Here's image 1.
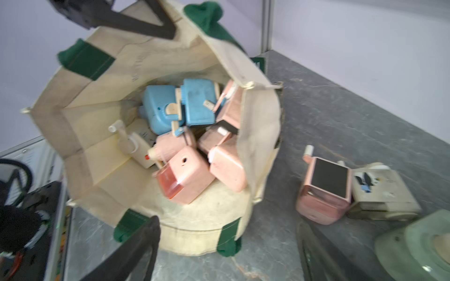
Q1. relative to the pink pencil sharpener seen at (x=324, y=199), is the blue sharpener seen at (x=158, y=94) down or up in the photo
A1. Up

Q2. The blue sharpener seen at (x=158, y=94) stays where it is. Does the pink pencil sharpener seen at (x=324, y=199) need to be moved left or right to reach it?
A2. Left

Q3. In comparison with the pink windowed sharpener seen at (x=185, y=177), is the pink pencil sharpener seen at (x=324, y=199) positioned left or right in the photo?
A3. Right

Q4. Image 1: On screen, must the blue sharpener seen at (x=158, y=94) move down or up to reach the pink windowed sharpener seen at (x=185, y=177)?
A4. Down

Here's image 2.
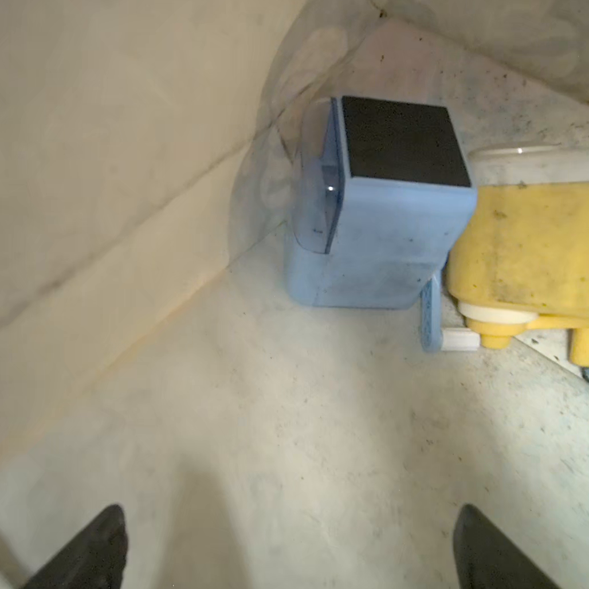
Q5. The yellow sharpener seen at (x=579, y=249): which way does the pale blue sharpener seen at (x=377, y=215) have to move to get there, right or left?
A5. Right

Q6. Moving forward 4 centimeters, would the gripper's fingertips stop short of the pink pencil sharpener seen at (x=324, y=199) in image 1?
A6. Yes

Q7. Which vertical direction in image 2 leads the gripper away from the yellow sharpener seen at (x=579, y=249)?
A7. Down

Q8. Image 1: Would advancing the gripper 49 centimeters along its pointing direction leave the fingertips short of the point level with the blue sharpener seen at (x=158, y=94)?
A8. No

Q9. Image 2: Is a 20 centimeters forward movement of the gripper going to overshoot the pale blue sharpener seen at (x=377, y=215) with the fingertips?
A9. Yes

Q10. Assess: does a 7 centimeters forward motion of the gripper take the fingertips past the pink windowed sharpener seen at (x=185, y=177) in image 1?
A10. No

